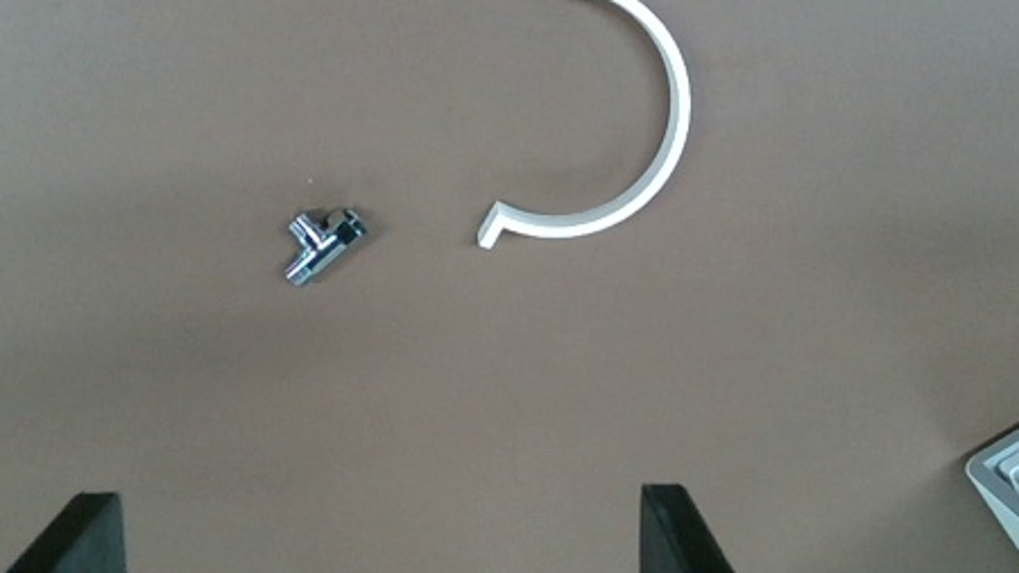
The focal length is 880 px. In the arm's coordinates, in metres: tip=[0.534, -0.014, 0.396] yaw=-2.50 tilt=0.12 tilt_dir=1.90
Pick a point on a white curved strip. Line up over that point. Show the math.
White curved strip: at (549, 225)
Going straight down, the gripper lands at: (449, 147)
Error right in the picture ≈ 0.063 m
Error up in the picture ≈ -0.048 m
Picture right, in the arm's axes = (cos(yaw), sin(yaw)) = (cos(-2.50), sin(-2.50)) = (-0.801, -0.598)
Picture up, in the arm's axes = (-sin(yaw), cos(yaw)) = (0.598, -0.801)
Move = error right * picture right + error up * picture up = 0.063 * (-0.801, -0.598) + (-0.048) * (0.598, -0.801) = (-0.079, 0.001) m
Goal = tip + move = (0.534, -0.014) + (-0.079, 0.001) = (0.455, -0.013) m
Distance to move = sqrt((-0.079)^2 + 0.001^2) = 0.079 m
Lined up to begin with (within 0.02 m)? 0.079 >= 0.02, so no
